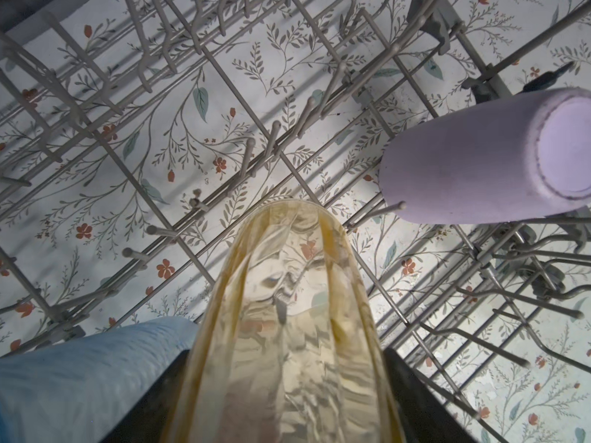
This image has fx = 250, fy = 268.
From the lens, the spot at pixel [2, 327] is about 210 millimetres away.
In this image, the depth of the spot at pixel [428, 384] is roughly 261 millimetres.
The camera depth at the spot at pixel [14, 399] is 72 millimetres.
